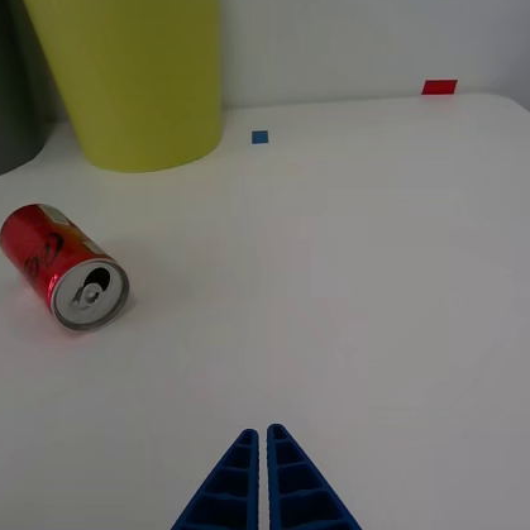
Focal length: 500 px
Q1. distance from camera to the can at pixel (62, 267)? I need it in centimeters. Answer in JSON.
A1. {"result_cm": 30}

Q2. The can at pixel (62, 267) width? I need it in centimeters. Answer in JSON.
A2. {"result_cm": 5}

